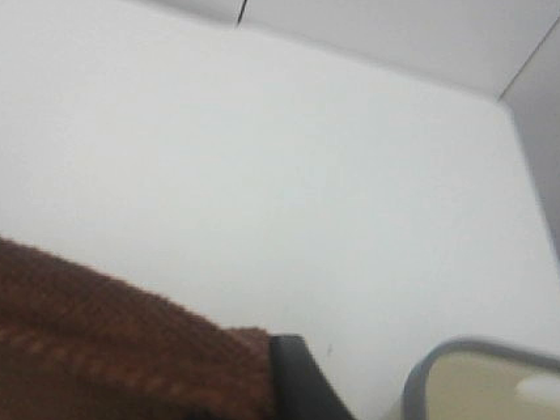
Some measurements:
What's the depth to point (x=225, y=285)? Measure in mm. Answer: 525
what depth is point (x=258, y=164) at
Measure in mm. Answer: 621
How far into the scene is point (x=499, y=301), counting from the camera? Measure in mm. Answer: 599
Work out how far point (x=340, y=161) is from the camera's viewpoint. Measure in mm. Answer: 657
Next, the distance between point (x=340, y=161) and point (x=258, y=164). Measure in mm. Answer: 89
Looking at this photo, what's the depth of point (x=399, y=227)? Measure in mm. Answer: 623
